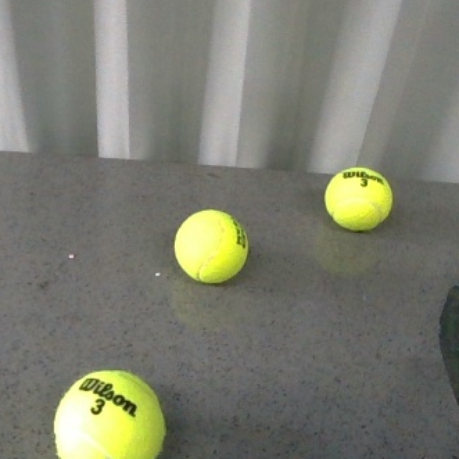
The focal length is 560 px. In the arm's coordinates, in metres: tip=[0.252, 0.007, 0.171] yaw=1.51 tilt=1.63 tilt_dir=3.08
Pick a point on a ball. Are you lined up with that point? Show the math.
Ball: pixel (108, 416)
Where the gripper would land if lowered straight down: below the image
Offset right in the image ≈ -0.033 m
Offset up in the image ≈ 0.149 m
Image right, in the arm's axes = (cos(yaw), sin(yaw)) = (cos(1.51), sin(1.51)) = (0.061, 0.998)
Image up, in the arm's axes = (-sin(yaw), cos(yaw)) = (-0.998, 0.061)
Move = offset right × image right + offset up × image up = -0.033 × (0.061, 0.998) + 0.149 × (-0.998, 0.061) = (-0.151, -0.024) m
Goal = tip + move = (0.252, 0.007) + (-0.151, -0.024) = (0.101, -0.017) m
Distance to move = √((-0.151)² + (-0.024)²) = 0.153 m
Lined up (within 0.02 m)? 0.153 ≥ 0.02, so no
